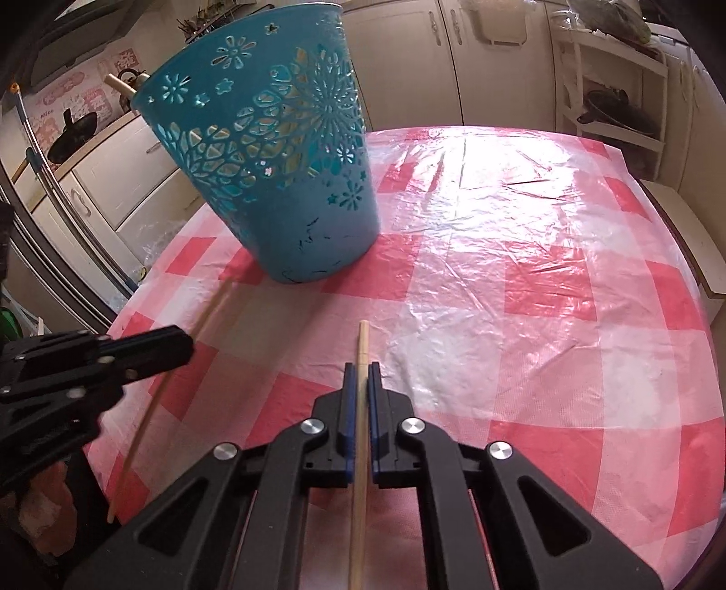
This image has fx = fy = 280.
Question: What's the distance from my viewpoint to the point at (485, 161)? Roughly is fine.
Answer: 23 centimetres

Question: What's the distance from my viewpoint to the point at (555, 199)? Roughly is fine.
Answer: 17 centimetres

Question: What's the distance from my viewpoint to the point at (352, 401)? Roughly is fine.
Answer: 9 centimetres

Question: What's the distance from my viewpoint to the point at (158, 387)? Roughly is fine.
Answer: 16 centimetres

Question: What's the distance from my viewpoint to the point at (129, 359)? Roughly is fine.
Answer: 9 centimetres

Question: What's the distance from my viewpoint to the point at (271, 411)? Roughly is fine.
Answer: 13 centimetres

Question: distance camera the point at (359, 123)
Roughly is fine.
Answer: 14 centimetres

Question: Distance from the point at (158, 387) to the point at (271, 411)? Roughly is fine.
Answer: 11 centimetres

